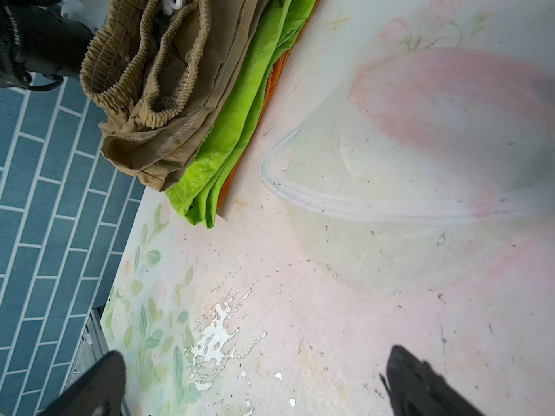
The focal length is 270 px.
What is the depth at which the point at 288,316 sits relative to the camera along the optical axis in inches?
10.49

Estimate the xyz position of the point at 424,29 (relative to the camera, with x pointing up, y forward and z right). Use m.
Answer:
(0.142, 0.239, 0.122)

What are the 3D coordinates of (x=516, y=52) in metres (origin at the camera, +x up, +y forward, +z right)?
(0.100, 0.199, 0.161)

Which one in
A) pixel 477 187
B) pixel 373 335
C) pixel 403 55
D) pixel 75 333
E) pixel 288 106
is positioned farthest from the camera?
pixel 75 333

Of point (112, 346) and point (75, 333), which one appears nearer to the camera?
point (112, 346)

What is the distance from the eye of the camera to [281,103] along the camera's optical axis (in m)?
0.325

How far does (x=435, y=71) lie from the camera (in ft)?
0.748

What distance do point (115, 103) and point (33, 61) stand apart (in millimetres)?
75

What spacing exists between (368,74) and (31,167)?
542mm

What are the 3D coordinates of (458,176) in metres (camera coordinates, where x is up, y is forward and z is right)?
(0.021, 0.205, 0.127)

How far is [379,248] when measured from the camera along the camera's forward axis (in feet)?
0.748

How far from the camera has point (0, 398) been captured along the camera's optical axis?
496 mm

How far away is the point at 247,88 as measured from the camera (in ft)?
0.968

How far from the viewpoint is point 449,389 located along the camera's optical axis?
186 millimetres

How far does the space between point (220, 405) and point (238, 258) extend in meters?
0.154

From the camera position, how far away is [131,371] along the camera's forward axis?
42.5cm

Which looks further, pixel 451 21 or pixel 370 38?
pixel 370 38

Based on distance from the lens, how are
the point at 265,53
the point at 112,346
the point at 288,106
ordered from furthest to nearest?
the point at 112,346
the point at 288,106
the point at 265,53

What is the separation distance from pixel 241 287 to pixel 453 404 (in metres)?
0.257

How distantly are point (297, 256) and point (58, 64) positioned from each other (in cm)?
29.0

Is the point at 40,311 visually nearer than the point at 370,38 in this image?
No

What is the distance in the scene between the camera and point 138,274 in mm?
473

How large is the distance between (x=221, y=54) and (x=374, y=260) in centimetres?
23.1
